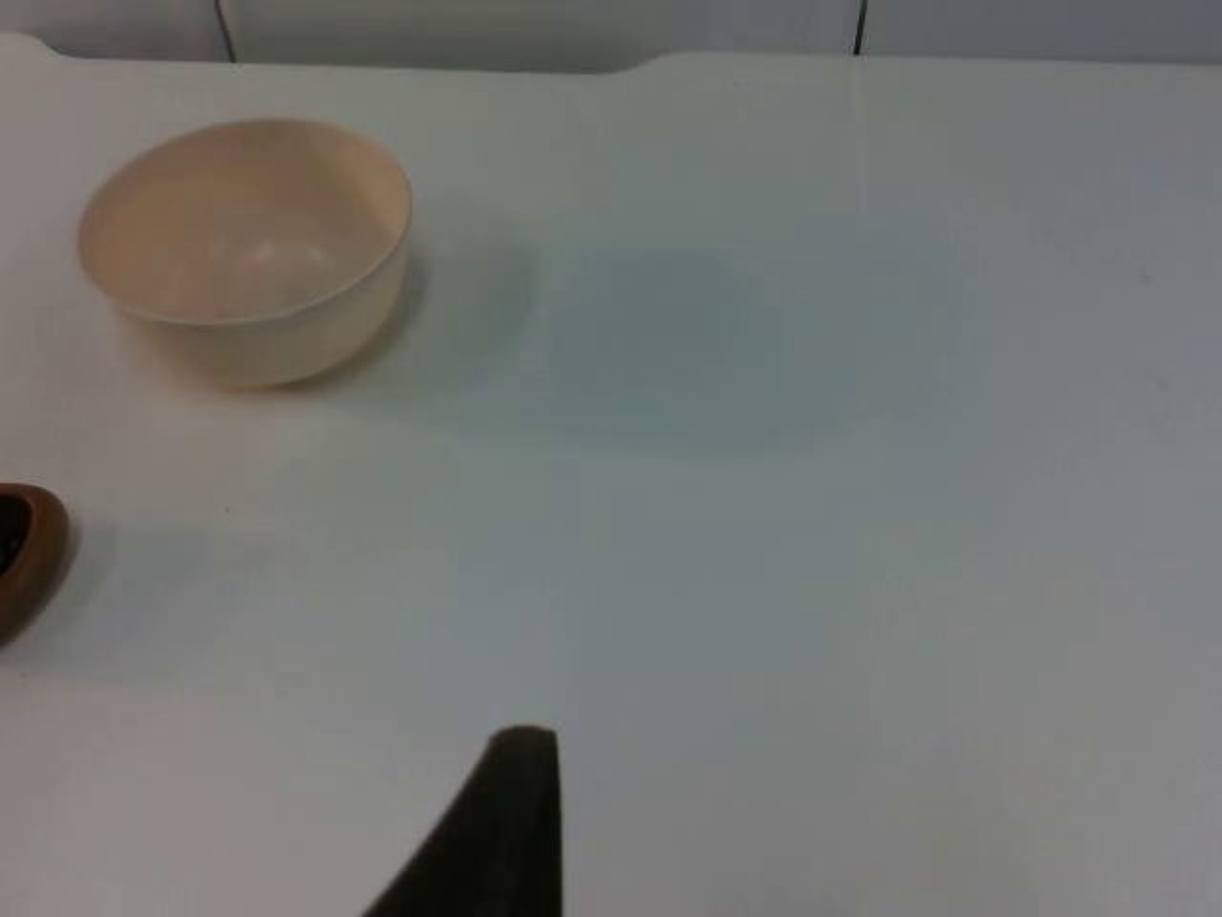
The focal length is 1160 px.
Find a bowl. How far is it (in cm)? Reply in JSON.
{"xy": [249, 243], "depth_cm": 58.9}
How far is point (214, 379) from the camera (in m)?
0.527
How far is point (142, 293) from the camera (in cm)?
55.1
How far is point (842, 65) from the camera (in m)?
0.715
